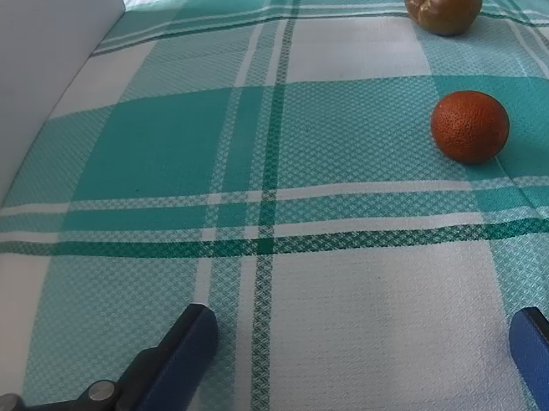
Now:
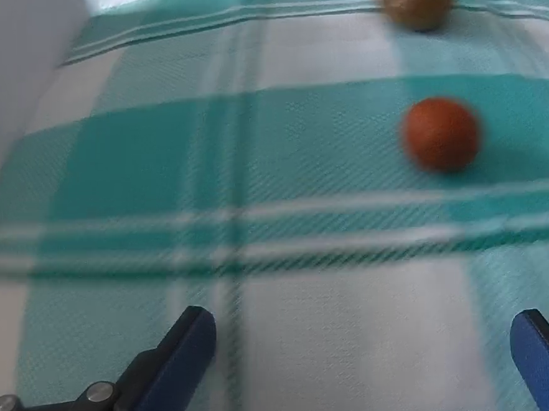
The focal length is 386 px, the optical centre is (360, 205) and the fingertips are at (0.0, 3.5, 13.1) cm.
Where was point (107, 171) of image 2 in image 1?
[137, 153]
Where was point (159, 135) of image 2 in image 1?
[190, 122]
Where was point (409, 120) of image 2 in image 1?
[437, 113]
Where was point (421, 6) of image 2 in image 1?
[447, 10]
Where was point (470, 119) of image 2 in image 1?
[496, 113]
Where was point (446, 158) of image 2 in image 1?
[471, 150]
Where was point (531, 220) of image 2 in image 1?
out of view
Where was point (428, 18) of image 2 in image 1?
[454, 22]
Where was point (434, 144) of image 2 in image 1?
[460, 136]
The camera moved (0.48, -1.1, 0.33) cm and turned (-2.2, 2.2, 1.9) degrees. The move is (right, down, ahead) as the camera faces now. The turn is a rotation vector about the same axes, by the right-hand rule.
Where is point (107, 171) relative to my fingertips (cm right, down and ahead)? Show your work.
Same point in image 1: (137, 153)
Lens distortion: large, but it has little effect on this depth
Corrected for the turn = (137, 153) rotated by (2.2, -2.2, -1.9) degrees = (114, 144)
Parallax in y = 144 - 171 = -27 px
Pixels from centre = 144 - 205 = -61 px
Depth = (focal length × move down - pixels from centre × move ahead) / parallax = (386 × (-1.1) - (-61) × 0.33) / (-27) = (-424.6 - (-20.13)) / (-27) = -404.47 / (-27) = 15.0 cm
Right of the camera ≈ -11.7 cm
Down from the camera ≈ -1.6 cm
Offset = (right, down, depth) - fingertips = (-11.7, -1.6, 15.0) - (0.0, 3.5, 13.1) = (-11.7, -5.1, 1.9) cm
Between the fingers? no
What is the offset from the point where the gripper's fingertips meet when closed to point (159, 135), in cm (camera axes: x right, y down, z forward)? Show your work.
Same point in image 1: (190, 122)
Lens distortion: large, but it has little effect on this depth
Corrected for the turn = (190, 122) rotated by (2.2, -2.2, -1.9) degrees = (167, 111)
Parallax in y = 111 - 135 = -24 px
Pixels from centre = 111 - 205 = -94 px
Depth = (focal length × move down - pixels from centre × move ahead) / parallax = (386 × (-1.1) - (-94) × 0.33) / (-24) = (-424.6 - (-31.02)) / (-24) = -393.58 / (-24) = 16.4 cm
Right of the camera ≈ -9.6 cm
Down from the camera ≈ -3.3 cm
Offset = (right, down, depth) - fingertips = (-9.6, -3.3, 16.4) - (0.0, 3.5, 13.1) = (-9.6, -6.8, 3.3) cm
Between the fingers? no
